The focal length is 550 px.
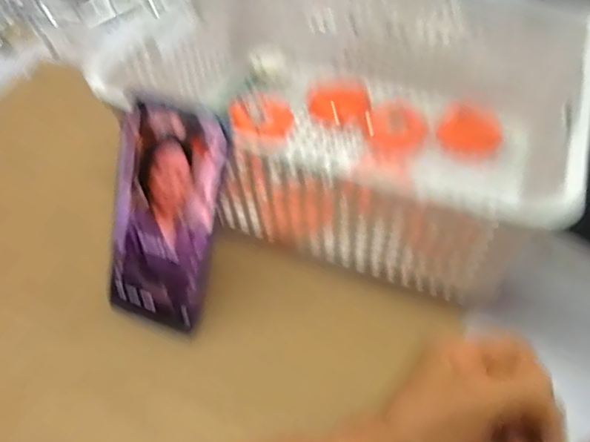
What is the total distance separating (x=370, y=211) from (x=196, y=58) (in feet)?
0.904

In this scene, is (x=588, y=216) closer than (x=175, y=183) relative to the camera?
No

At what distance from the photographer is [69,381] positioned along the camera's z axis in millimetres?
415

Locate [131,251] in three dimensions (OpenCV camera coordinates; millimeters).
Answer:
(-119, 22, 398)

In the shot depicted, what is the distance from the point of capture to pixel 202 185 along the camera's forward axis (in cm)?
36.4

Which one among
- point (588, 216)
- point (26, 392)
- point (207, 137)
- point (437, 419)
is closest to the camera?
point (437, 419)

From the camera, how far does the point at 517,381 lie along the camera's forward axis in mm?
289

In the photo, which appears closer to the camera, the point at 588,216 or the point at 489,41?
the point at 588,216

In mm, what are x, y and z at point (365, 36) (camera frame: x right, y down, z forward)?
(74, -193, 571)

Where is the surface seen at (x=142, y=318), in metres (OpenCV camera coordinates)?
(-0.116, 0.074, 0.416)

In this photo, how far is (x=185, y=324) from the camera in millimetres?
399

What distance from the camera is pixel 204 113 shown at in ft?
1.165

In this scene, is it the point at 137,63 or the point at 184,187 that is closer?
the point at 184,187

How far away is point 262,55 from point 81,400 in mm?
382

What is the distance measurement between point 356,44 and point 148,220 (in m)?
0.313

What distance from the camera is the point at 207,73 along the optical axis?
56.2cm

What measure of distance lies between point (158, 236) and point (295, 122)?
0.708 feet

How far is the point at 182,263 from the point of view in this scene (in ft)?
1.262

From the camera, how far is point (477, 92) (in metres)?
0.569

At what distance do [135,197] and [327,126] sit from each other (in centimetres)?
23.0

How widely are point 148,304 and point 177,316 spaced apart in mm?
27

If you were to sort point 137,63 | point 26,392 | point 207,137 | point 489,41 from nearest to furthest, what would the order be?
point 207,137
point 26,392
point 137,63
point 489,41

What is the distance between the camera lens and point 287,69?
59.6 centimetres
